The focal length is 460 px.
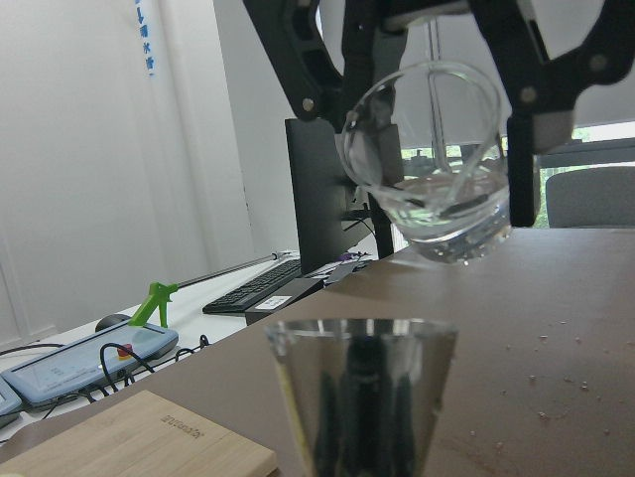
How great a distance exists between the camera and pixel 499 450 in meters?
0.412

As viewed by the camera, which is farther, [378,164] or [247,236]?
[247,236]

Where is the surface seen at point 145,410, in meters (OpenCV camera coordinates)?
(-0.198, 0.195, 0.530)

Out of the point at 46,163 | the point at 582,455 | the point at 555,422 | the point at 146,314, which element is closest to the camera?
the point at 582,455

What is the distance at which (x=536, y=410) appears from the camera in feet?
1.509

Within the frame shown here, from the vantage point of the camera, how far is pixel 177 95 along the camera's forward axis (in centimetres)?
247.0

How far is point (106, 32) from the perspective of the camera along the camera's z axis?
2484mm

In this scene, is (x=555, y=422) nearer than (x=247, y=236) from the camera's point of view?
Yes

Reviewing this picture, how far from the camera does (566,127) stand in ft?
0.490

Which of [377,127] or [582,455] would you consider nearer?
[377,127]

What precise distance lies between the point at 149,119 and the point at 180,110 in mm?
232

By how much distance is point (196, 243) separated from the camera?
2650mm

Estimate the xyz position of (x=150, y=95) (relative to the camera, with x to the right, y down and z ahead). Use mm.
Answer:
(-925, -801, 2547)

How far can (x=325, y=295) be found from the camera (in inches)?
35.85

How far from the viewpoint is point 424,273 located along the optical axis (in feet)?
3.154

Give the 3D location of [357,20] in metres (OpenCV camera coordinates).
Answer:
(0.014, -0.080, 0.167)

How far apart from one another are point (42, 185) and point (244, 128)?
3.406 ft

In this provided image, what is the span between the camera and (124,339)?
1015mm

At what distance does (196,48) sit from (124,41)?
0.533m

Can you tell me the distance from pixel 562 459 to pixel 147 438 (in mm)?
393

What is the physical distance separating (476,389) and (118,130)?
2.535m

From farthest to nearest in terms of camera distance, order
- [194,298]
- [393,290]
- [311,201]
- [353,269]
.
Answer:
[194,298]
[353,269]
[311,201]
[393,290]

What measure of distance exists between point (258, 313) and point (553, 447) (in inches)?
25.70
